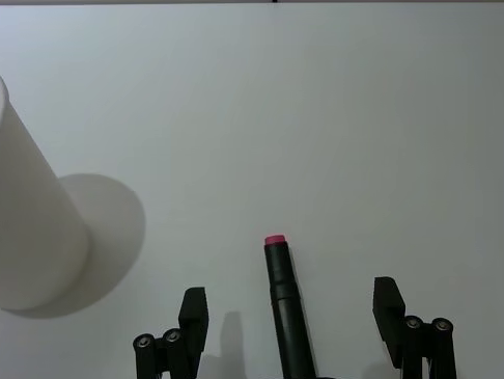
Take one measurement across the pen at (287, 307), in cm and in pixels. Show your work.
Actual size: about 1.5 cm
Opposite edges: (272, 310), (301, 305)
Size in the image = sqrt((301 - 272)^2 + (310 - 305)^2) = 29 px
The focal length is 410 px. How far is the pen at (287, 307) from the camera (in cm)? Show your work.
Depth = focal length * actual size / size in the image = 410 * 1.5 / 29 = 21.2 cm
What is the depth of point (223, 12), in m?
0.364
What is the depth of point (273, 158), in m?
0.284
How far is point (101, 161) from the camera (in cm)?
28.6
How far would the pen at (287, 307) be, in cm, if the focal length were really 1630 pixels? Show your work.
Depth = focal length * actual size / size in the image = 1630 * 1.5 / 29 = 84.3 cm
